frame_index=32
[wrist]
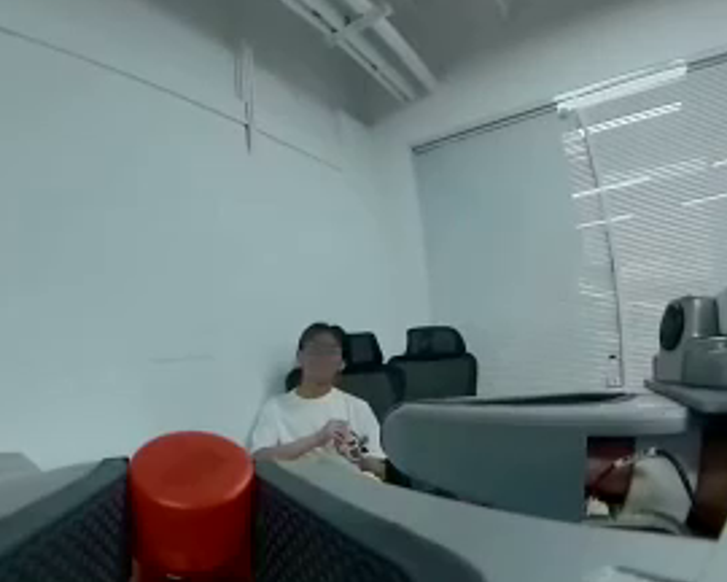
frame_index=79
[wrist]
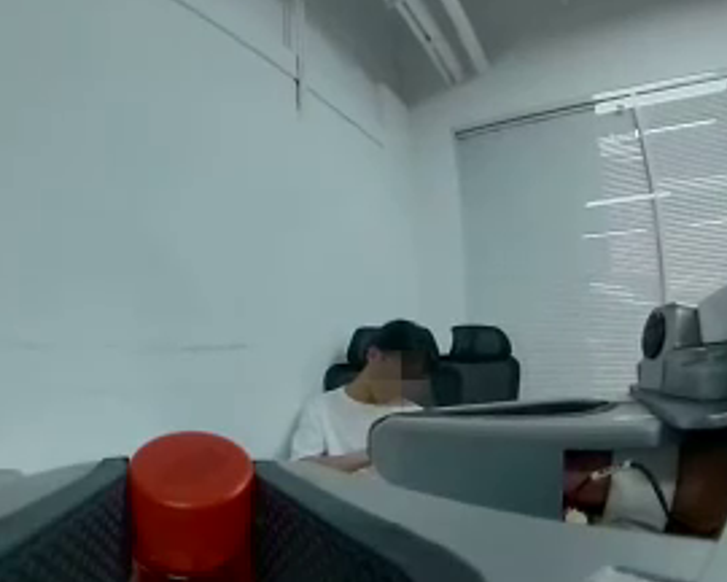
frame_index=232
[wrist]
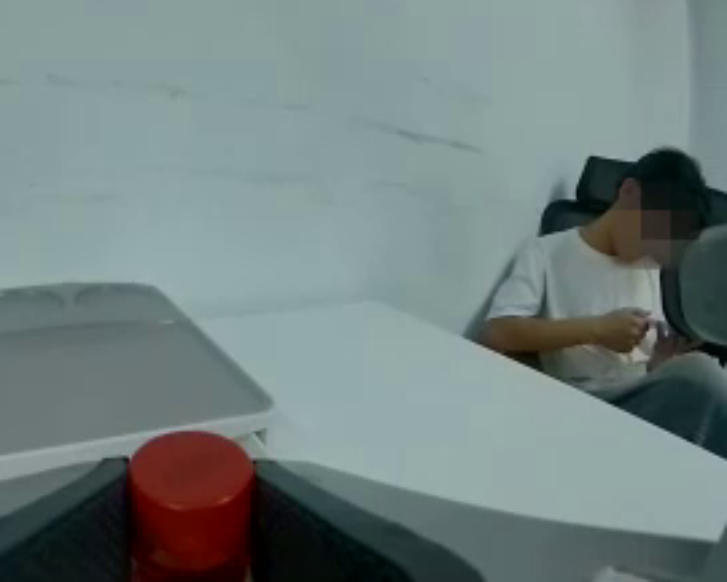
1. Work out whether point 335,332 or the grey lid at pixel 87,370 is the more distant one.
point 335,332
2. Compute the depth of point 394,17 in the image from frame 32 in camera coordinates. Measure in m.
roughly 2.87m
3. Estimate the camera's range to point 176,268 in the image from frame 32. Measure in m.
roughly 1.38m
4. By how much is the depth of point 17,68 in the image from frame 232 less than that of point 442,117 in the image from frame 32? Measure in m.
2.58m
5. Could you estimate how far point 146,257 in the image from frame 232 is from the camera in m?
roughly 0.48m
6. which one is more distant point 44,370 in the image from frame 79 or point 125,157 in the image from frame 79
point 125,157 in the image from frame 79
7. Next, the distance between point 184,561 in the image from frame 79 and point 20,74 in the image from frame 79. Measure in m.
roughly 0.99m
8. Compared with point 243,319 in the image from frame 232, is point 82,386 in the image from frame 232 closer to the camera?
yes
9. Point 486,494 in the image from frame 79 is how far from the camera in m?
roughly 0.13m
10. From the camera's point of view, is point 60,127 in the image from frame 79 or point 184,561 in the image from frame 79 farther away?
point 60,127 in the image from frame 79
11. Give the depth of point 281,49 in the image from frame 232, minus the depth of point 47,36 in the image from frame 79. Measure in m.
-0.10m
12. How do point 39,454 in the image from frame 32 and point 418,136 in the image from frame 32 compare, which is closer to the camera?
point 39,454 in the image from frame 32
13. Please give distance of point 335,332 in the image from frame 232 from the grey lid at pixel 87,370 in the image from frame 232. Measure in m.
roughly 0.42m
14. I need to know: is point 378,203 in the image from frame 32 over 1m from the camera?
yes
